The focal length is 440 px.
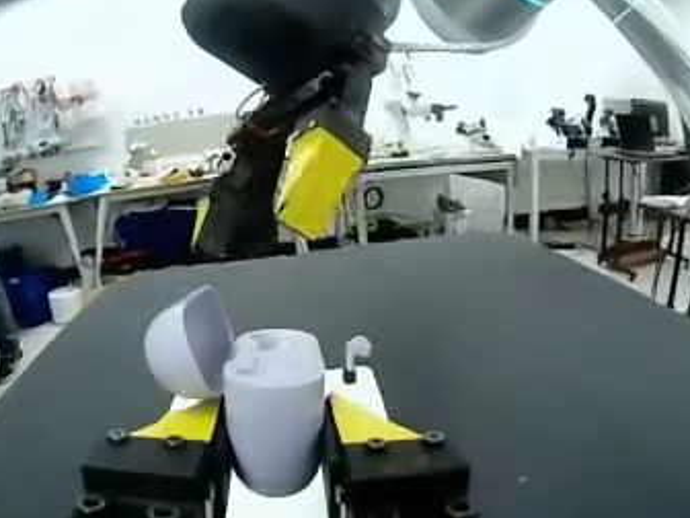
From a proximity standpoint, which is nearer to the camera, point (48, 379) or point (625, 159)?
point (48, 379)

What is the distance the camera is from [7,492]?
0.644 ft

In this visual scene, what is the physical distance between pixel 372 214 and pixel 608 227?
1.863 metres

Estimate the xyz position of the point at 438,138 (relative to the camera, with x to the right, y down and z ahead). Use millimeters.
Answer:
(621, -767, 2702)

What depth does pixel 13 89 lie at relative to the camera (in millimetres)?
2484

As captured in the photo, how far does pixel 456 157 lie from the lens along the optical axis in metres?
2.323

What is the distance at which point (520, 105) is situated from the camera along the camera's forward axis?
3.026 m

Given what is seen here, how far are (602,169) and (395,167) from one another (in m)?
2.221

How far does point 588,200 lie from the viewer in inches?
134.18

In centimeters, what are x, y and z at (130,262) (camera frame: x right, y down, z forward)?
(-135.7, 3.2, 252.0)

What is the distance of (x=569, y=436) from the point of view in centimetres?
24.9

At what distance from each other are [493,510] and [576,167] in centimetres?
386.9

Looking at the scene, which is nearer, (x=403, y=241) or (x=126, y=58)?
(x=403, y=241)

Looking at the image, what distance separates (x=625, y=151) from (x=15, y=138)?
4.383m

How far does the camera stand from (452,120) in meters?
2.690

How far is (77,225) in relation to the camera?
265.9 cm

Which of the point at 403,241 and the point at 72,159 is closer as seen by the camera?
the point at 403,241

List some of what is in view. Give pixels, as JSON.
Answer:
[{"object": "earbud case", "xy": [274, 379]}]
